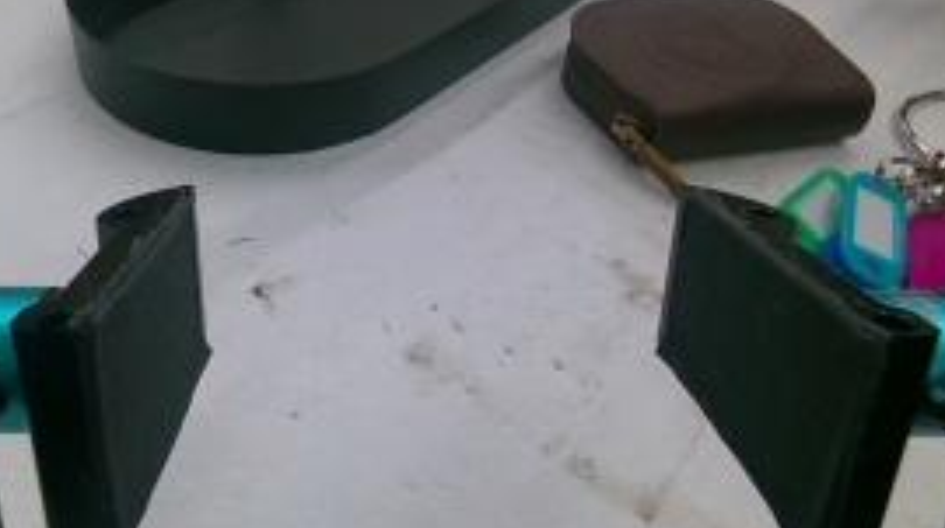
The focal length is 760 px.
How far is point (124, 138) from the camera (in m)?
0.278
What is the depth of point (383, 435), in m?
0.195
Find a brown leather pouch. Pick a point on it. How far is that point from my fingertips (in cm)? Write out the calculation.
Where the fingertips would meet: at (432, 281), depth ≈ 11.4 cm
Brown leather pouch: at (705, 64), depth ≈ 28.8 cm
Ahead = object depth − fingertip depth = 28.8 − 11.4 = 17.4 cm
Right of the fingertips ≈ 11.9 cm
Down from the fingertips ≈ -7.1 cm
Total distance = √(ahead² + right² + down²) = √(17.4² + 11.9² + (-7.1)²) = 22.2 cm
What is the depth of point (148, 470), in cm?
8.7
